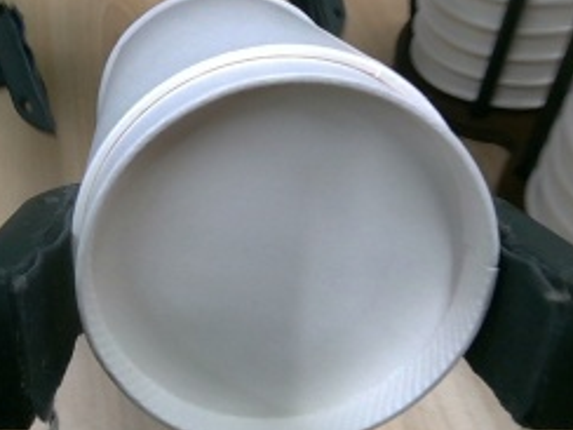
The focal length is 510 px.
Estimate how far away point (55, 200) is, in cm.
9.0
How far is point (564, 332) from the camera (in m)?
0.07
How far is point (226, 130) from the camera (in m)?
0.07
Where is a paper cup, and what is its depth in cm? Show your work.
Location: (285, 238)
Edge pixels: (83, 185), (495, 271)
Span in the image = √((495 - 83)² + (271 - 185)²) = 421 px
Physical span ≈ 6.4 cm
Depth = focal length × physical span / span in the image = 510 × 6.4 / 421 = 7.8 cm
